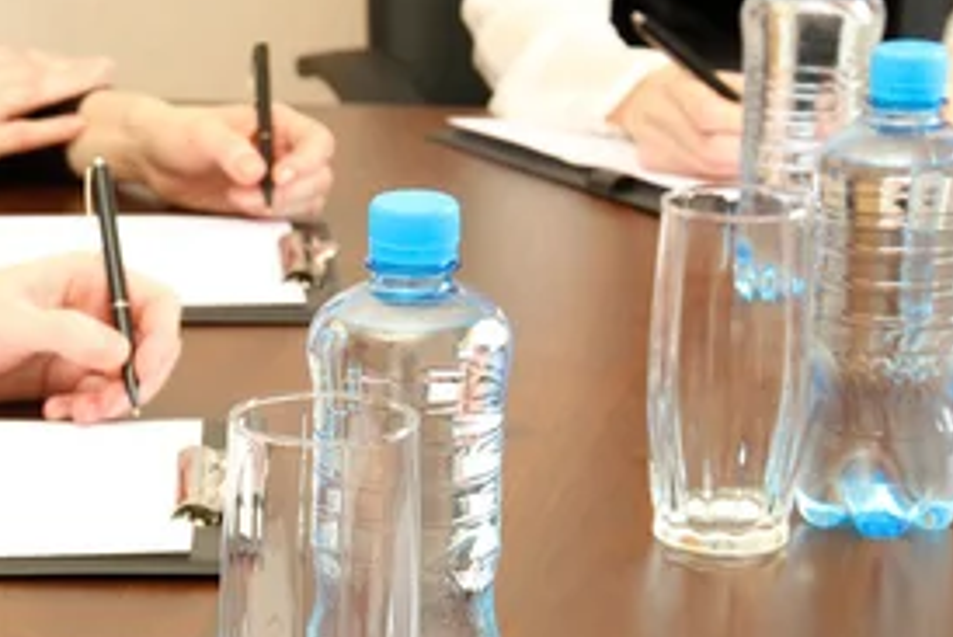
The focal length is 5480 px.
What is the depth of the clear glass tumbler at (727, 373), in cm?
211.7
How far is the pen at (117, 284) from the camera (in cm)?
235.6
